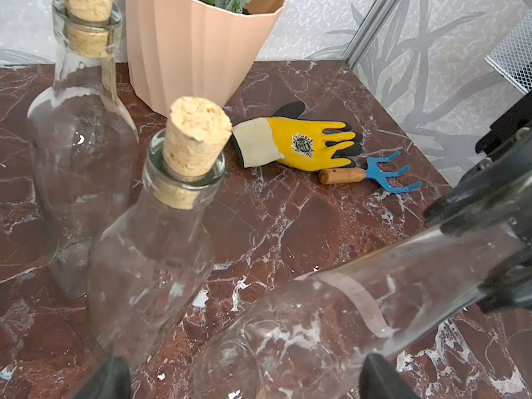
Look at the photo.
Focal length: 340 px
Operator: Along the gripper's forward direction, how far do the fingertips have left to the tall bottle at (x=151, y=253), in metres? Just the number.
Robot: 0.063
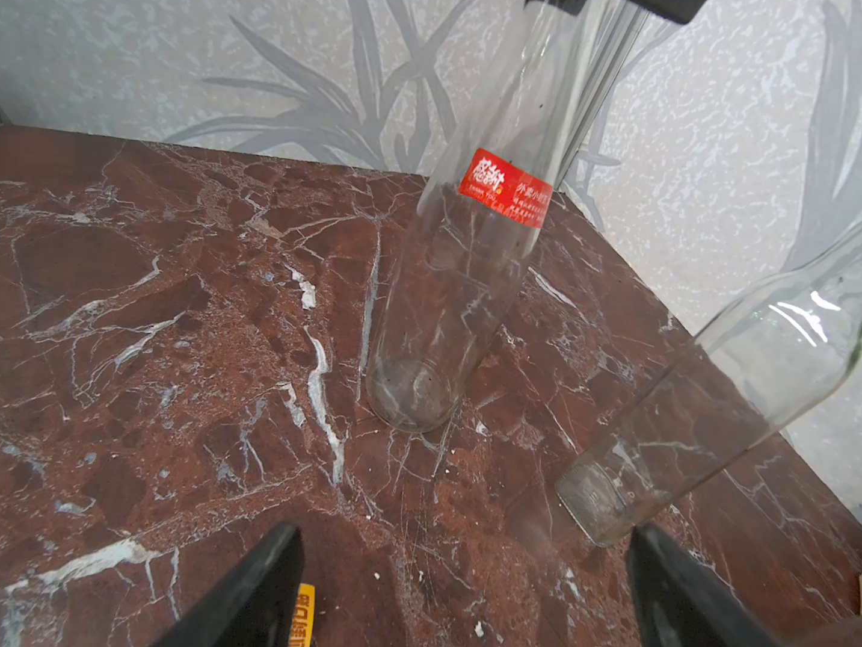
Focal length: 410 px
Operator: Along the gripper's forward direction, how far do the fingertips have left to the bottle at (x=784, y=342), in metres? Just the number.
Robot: 0.097
